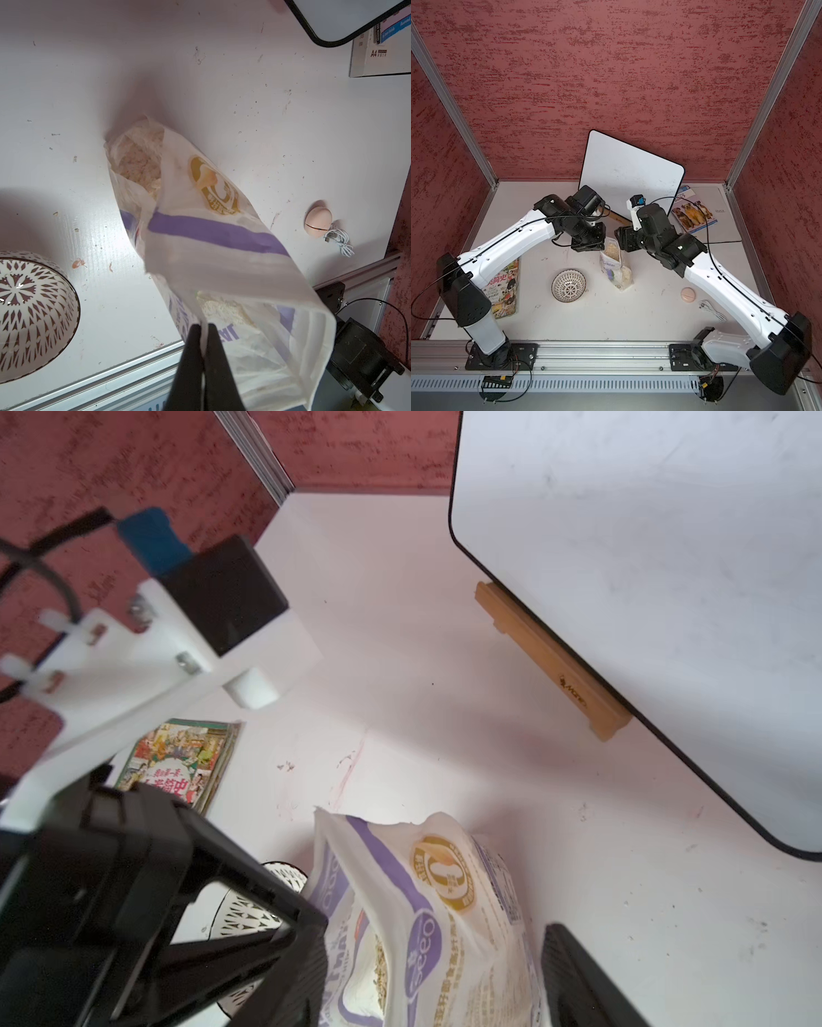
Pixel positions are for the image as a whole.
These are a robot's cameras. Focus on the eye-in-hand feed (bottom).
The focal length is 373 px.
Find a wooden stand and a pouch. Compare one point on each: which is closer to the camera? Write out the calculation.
Wooden stand: at (548, 657), depth ≈ 33.1 cm
Pouch: at (456, 888), depth ≈ 18.8 cm
Depths: 18.8 < 33.1
Closer to the camera: pouch
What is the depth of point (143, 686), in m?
0.113
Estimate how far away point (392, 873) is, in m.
0.157
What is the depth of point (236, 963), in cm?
14.1
